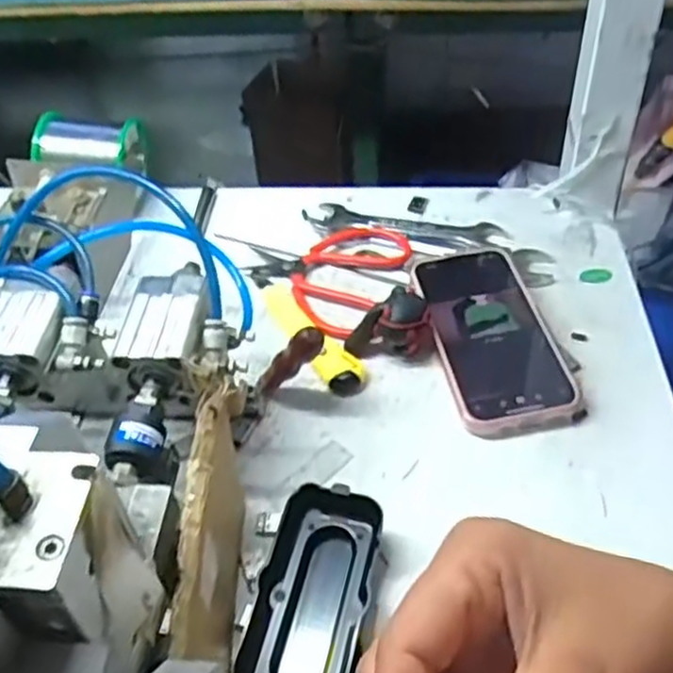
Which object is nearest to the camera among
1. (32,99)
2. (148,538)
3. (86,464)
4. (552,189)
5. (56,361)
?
(86,464)

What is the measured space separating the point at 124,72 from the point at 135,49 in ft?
0.331

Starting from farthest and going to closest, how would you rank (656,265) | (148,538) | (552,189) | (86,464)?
(656,265) → (552,189) → (148,538) → (86,464)

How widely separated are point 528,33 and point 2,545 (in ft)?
1.901

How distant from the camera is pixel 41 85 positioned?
1992 millimetres

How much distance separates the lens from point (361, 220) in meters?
0.583

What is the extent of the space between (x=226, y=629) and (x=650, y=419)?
27.3 cm

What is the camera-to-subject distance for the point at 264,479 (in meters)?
0.439

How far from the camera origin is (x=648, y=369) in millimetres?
472

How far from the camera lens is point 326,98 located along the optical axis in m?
1.478

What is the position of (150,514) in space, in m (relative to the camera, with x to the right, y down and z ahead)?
(-0.078, 0.074, 0.318)

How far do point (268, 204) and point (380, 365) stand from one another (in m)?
0.204

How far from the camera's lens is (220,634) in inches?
14.39

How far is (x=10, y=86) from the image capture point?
2.004m

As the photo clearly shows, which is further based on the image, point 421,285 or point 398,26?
point 398,26

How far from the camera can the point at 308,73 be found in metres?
1.596

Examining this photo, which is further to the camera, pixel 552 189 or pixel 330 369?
pixel 552 189

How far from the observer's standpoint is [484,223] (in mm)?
578

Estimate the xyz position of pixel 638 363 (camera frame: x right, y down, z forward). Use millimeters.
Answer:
(196, 17, 476)

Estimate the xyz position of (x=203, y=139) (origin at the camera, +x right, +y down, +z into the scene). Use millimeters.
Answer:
(-356, -529, 1937)

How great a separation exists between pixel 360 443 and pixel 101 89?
1.815m

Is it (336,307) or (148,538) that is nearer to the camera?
(148,538)

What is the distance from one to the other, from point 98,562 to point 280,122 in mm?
1556
